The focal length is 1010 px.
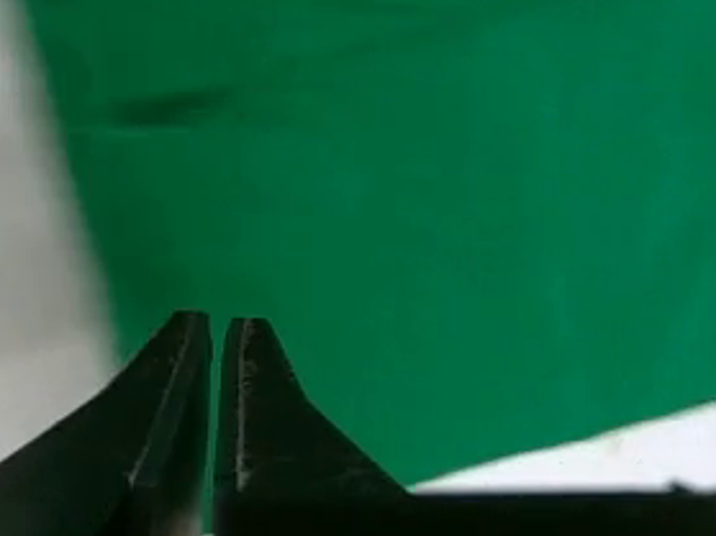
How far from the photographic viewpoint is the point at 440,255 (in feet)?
0.743

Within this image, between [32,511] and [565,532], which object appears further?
[32,511]

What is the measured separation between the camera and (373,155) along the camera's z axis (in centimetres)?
20.9

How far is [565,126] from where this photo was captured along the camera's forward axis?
220 millimetres

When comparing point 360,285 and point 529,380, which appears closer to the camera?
point 360,285

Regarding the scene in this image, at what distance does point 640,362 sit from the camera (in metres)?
0.263

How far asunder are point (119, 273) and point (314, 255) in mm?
42

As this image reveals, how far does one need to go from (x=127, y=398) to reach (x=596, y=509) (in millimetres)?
83

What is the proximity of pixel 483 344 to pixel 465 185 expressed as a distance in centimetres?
4.3

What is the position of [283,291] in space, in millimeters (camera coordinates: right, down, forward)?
(-16, 5, 218)

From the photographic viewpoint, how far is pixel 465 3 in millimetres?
200

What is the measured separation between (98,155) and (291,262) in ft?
0.156

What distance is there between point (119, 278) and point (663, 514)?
181 millimetres

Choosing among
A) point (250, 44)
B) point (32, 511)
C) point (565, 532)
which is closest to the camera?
point (565, 532)

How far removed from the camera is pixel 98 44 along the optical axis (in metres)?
0.183

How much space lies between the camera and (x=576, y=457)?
28.2 cm

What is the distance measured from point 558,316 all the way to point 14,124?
133 millimetres

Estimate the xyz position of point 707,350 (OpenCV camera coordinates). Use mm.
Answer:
(88, 21, 268)

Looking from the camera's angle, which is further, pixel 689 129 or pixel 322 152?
pixel 689 129

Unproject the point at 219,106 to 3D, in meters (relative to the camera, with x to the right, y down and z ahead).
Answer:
(-0.027, -0.032, 0.195)

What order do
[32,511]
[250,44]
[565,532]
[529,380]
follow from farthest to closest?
[529,380]
[250,44]
[32,511]
[565,532]

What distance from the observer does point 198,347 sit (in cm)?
13.2

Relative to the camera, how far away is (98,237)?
0.202m
